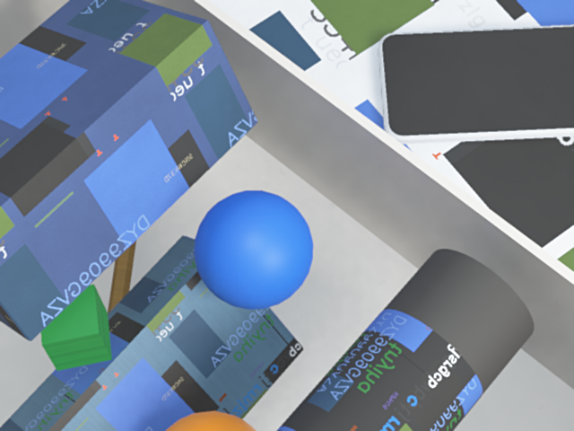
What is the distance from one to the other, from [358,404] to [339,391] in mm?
11

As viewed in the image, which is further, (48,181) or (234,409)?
(234,409)

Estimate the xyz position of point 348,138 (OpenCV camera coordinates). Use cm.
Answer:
(3.1, -3.9, 62.1)

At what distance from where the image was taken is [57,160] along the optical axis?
542 mm

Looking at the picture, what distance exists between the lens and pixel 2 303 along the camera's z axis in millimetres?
545

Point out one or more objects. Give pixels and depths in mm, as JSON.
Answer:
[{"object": "block", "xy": [79, 333], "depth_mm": 569}]

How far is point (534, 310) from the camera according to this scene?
621mm

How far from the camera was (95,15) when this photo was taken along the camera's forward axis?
616 mm

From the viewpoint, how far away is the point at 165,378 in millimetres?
605

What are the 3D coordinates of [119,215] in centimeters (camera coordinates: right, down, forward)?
(-7.8, 0.0, 57.5)

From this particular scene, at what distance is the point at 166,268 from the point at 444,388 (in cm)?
16.3

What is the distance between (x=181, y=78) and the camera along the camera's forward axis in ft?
1.89

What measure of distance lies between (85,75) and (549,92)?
29.1cm

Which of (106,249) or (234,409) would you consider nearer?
(106,249)

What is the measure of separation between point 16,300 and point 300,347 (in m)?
0.16

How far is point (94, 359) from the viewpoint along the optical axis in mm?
588

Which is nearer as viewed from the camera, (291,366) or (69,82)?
(69,82)

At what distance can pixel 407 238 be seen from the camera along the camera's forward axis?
2.193ft
